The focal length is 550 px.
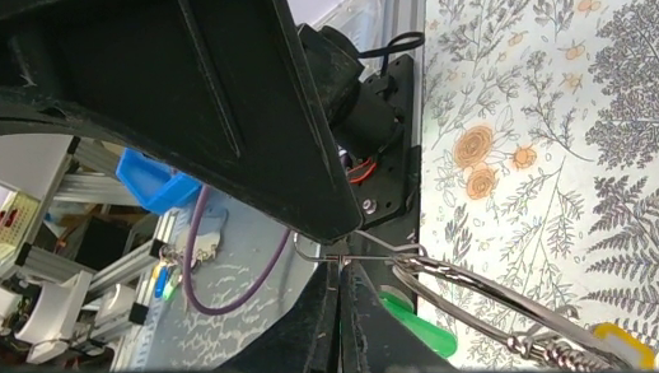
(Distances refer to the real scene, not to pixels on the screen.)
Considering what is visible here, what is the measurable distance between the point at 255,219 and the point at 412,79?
26.3 centimetres

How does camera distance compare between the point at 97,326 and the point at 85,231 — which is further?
the point at 85,231

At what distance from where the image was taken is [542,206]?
377mm

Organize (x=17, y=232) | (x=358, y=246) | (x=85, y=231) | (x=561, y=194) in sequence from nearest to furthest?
(x=561, y=194) < (x=358, y=246) < (x=17, y=232) < (x=85, y=231)

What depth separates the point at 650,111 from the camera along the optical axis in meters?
0.348

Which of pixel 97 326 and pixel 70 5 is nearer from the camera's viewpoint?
pixel 70 5

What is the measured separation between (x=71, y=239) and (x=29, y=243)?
2.772ft

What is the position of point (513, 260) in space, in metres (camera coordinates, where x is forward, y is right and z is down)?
(0.375, 0.127, 0.051)

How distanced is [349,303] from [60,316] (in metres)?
1.014

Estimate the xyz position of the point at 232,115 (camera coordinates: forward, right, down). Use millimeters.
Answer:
(145, -25, -19)

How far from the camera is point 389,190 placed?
0.502 metres

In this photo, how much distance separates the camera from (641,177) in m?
0.332

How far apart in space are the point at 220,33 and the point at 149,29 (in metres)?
0.018

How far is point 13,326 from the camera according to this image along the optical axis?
991 mm

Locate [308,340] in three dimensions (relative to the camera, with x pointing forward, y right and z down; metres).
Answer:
(0.087, -0.003, 0.025)

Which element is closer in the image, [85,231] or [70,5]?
[70,5]

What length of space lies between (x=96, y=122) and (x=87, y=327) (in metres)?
0.896

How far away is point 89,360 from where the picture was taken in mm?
993

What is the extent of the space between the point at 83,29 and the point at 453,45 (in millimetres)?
458

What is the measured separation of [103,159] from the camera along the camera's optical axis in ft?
8.028

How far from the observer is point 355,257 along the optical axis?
0.494 m

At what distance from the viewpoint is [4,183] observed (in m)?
2.163

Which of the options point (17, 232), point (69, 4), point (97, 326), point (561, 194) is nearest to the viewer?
point (69, 4)
